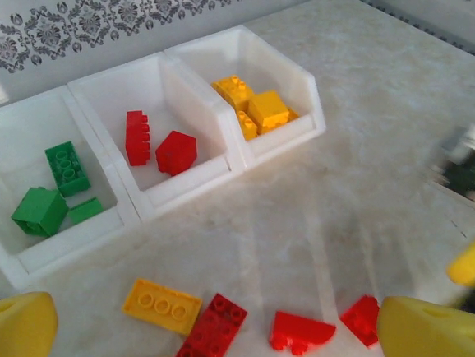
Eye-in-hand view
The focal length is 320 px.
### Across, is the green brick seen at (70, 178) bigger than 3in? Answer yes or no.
no

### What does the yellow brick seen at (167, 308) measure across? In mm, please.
31mm

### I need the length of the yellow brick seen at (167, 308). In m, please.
0.063m

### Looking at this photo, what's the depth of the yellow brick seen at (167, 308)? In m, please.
0.283m

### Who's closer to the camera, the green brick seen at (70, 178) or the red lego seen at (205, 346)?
the red lego

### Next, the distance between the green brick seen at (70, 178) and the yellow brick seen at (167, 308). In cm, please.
17.7cm

